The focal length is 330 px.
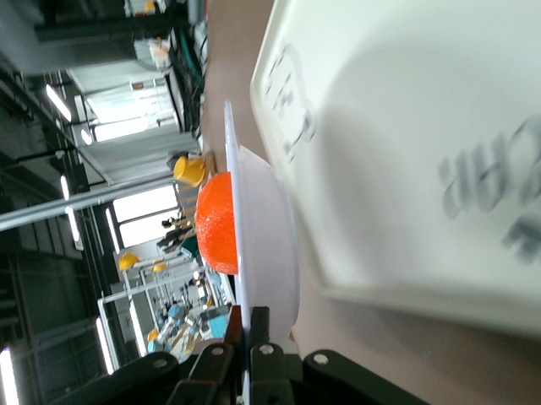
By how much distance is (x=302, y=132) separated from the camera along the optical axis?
0.327 m

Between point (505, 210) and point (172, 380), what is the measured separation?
0.153m

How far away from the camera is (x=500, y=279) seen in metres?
0.158

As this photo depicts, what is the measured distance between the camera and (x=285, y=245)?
17.8cm

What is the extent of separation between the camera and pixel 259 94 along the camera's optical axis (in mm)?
409

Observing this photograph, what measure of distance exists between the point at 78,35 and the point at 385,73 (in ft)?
2.580

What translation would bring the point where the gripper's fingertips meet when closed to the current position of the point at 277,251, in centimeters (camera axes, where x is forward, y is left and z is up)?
(1.0, -1.4, 3.4)

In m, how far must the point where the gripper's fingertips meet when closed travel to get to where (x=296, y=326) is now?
0.462

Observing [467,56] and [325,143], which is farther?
[325,143]

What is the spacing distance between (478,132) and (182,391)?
157 mm

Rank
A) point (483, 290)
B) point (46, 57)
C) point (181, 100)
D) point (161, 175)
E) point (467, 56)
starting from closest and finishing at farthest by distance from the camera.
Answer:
point (467, 56) < point (483, 290) < point (46, 57) < point (181, 100) < point (161, 175)

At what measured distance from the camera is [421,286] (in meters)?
0.217

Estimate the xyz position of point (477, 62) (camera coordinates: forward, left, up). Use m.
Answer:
(0.140, -0.088, 0.061)

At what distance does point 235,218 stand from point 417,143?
11.2 centimetres

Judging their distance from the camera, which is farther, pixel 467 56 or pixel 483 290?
pixel 483 290

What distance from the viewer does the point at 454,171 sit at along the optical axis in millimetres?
167

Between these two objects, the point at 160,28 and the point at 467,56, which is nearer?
the point at 467,56

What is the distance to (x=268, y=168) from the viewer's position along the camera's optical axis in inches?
7.84

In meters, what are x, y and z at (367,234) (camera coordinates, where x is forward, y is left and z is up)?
(0.263, -0.076, -0.024)

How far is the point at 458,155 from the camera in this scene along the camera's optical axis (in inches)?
6.38

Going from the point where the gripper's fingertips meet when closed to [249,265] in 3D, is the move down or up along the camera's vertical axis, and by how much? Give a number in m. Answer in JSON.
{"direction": "up", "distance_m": 0.030}

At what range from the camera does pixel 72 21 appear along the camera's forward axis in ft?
2.325

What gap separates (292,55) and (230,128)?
156 mm

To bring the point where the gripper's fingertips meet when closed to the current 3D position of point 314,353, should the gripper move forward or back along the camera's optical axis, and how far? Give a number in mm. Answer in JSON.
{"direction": "back", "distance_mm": 49}

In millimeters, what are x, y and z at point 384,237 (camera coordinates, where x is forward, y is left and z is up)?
(243, -83, -25)

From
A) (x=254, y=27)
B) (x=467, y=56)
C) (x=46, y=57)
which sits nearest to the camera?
(x=467, y=56)

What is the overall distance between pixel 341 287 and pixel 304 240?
3.17 inches
